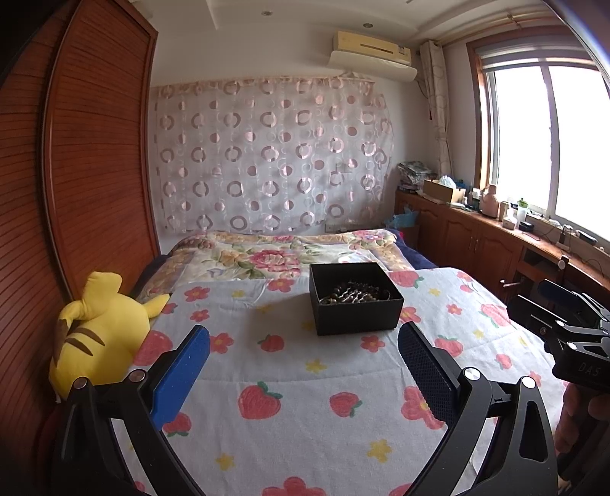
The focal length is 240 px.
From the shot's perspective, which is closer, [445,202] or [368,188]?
[445,202]

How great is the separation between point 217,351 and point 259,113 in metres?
2.063

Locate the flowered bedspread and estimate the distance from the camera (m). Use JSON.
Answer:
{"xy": [305, 401], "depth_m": 0.230}

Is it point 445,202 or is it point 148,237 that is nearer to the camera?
point 148,237

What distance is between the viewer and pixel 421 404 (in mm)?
211

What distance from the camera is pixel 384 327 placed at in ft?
1.100

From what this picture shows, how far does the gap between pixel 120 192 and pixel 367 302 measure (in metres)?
1.092

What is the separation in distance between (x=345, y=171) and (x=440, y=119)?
43.65 inches

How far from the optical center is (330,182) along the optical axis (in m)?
2.130

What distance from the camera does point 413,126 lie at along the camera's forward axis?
2.007 m

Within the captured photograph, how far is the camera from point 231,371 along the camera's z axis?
0.869 feet

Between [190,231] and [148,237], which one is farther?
[190,231]

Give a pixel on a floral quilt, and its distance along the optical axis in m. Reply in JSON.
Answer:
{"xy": [275, 256], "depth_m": 1.256}

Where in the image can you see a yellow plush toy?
[99,336]

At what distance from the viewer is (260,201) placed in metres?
2.092

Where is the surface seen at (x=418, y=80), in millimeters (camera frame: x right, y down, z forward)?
(1232, -1947, 1773)

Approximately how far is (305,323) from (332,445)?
0.201m

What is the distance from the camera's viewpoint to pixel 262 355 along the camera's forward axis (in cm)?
29.5

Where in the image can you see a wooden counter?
(515, 237)

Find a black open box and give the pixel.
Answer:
(357,301)

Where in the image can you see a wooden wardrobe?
(76, 172)

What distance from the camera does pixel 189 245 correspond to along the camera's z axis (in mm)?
1275

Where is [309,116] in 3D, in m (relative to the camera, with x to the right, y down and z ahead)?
(0.045, -1.288, 1.841)
